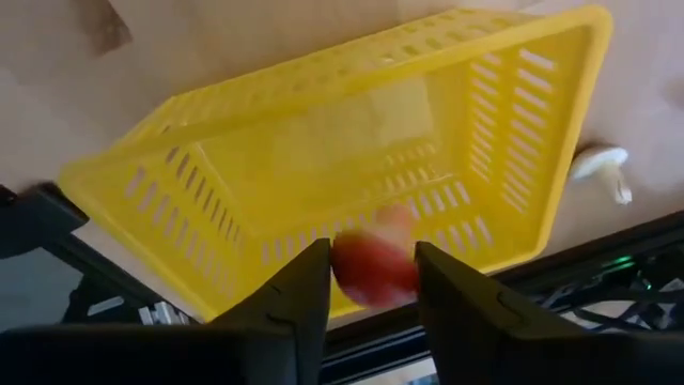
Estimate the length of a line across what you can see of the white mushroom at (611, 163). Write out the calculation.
Actual span ≈ 2.2 cm
Endpoints: (601, 183), (620, 146)
Span in the image = √((620 − 601)² + (183 − 146)²) = 42 px
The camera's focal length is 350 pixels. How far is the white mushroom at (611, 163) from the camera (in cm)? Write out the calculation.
Distance = focal length × actual span / span in the image = 350 × 2.2 / 42 = 18.3 cm
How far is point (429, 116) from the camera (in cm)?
16.4
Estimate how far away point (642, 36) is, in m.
0.162
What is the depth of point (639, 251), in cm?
26.9
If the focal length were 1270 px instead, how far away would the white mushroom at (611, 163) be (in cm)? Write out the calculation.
Distance = focal length × actual span / span in the image = 1270 × 2.2 / 42 = 66.5 cm
